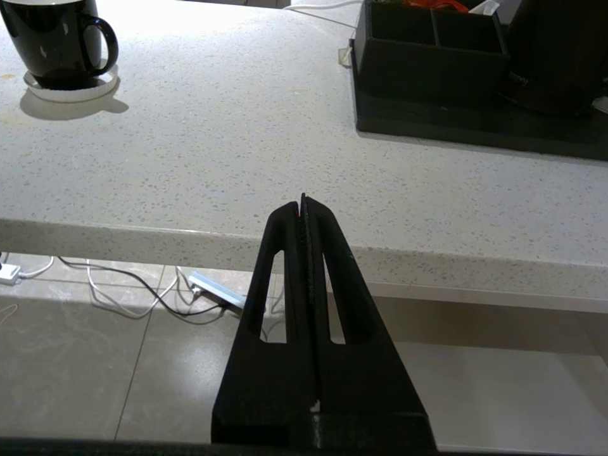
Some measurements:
How far off is the spot at pixel (x=436, y=211) from whoever took this picture? Roughly is fine.
0.34 metres
The cup located at (x=50, y=41) and the kettle located at (x=563, y=57): which is further from the camera?
The kettle
Identify the one closer to the camera: the spot at pixel (x=41, y=228) or the spot at pixel (x=553, y=430).
The spot at pixel (x=41, y=228)
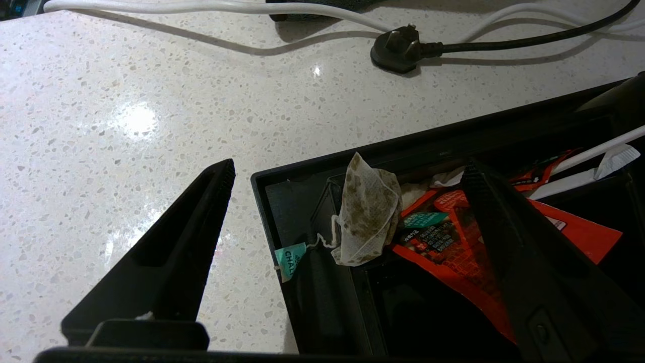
How far off is the plug located at (x=397, y=48) from whoever took this picture? Roughly is fine.
0.25 metres
The tea bag located at (x=367, y=217) and the black tray located at (x=312, y=166): which is further from the camera?
The black tray
Identify the one closer to the camera: the spot at pixel (x=528, y=221) or the spot at pixel (x=438, y=82).
The spot at pixel (x=528, y=221)
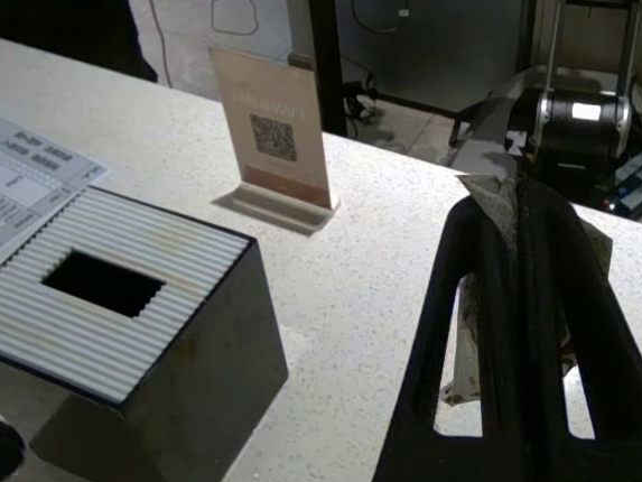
How far off is the spot at pixel (x=405, y=103) from whoever took this picture? Roughly is fine.
2.16 metres
The spot at pixel (x=366, y=99) and the spot at pixel (x=15, y=408): which is further from the camera?
The spot at pixel (x=366, y=99)
Identify the one closer to the camera: the spot at pixel (x=611, y=118) or the spot at pixel (x=183, y=54).
The spot at pixel (x=611, y=118)
